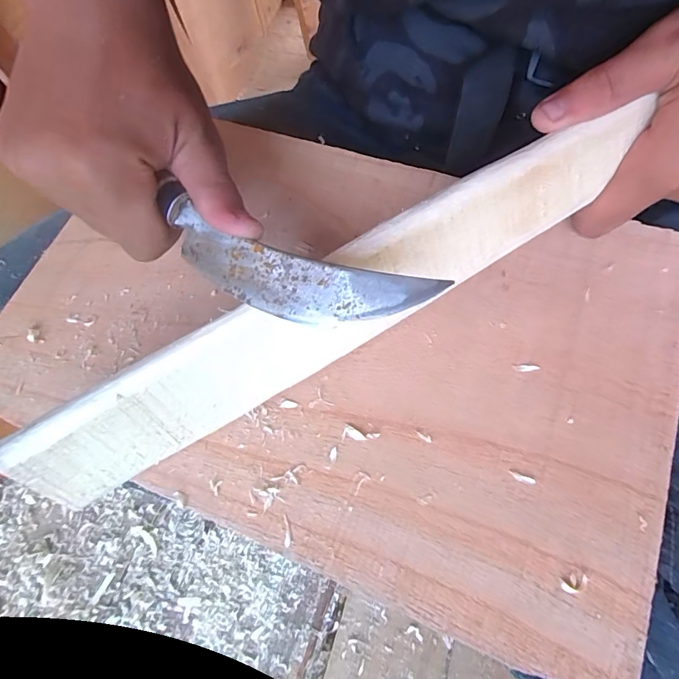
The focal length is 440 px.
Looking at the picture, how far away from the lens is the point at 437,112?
9.73 inches

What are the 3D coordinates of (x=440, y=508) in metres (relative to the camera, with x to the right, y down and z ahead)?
(0.042, 0.068, 0.181)

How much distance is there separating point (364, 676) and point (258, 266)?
13.29 inches

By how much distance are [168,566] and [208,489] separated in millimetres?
245

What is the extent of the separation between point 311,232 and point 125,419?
0.419ft

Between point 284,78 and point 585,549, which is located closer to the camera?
point 585,549

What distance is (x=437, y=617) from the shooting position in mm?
169

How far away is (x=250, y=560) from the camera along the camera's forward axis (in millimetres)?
383

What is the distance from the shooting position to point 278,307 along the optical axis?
6.36 inches

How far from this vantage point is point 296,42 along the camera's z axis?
2.014 feet

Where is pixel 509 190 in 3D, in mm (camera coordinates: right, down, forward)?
(70, -62, 173)

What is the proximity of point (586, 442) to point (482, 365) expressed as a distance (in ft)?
0.171

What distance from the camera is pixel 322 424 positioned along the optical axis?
0.652 feet

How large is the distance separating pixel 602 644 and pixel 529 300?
135 mm

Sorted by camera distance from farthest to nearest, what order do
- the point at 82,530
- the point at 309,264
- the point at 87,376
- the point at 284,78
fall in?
the point at 284,78 → the point at 82,530 → the point at 87,376 → the point at 309,264

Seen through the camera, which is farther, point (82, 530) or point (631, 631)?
point (82, 530)

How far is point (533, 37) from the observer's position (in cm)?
19.5

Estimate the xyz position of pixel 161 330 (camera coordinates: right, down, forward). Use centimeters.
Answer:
(-9.0, -0.6, 22.5)

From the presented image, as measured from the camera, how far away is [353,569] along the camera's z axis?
177mm

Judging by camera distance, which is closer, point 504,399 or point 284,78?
point 504,399

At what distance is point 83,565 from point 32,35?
389 millimetres

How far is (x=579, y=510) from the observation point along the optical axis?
174mm

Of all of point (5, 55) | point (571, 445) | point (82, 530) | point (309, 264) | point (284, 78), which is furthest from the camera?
point (284, 78)
